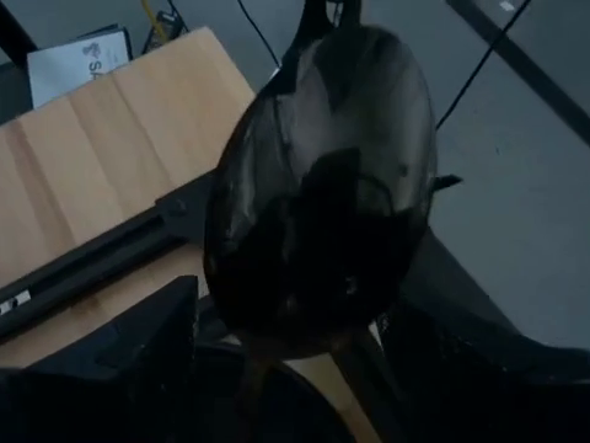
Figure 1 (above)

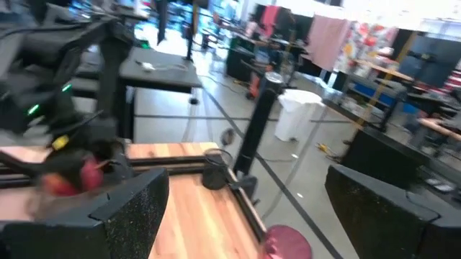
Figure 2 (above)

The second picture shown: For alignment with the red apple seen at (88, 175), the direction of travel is left.
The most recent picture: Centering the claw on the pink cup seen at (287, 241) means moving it 10 centimeters right and 29 centimeters down.
